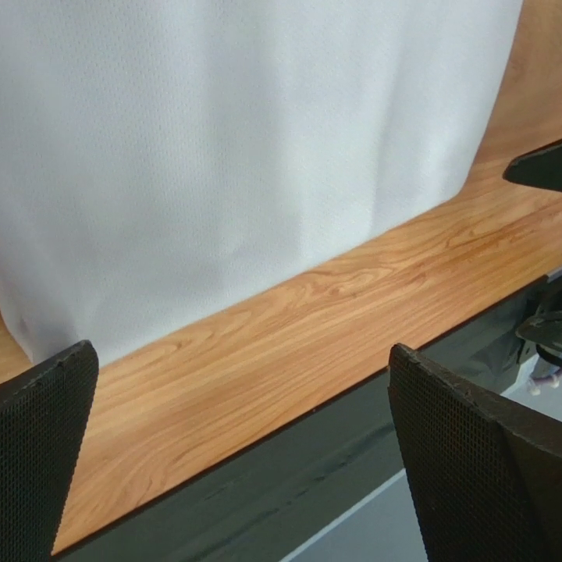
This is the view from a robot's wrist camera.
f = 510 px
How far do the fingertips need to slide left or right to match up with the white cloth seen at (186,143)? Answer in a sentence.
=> My estimate is 0.017 m left.
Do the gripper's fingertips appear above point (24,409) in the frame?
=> Yes.
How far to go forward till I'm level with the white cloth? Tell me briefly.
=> About 0.049 m, forward only.
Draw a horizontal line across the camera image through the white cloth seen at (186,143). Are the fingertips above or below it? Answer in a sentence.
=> The fingertips appear below the white cloth seen at (186,143) in the camera image.
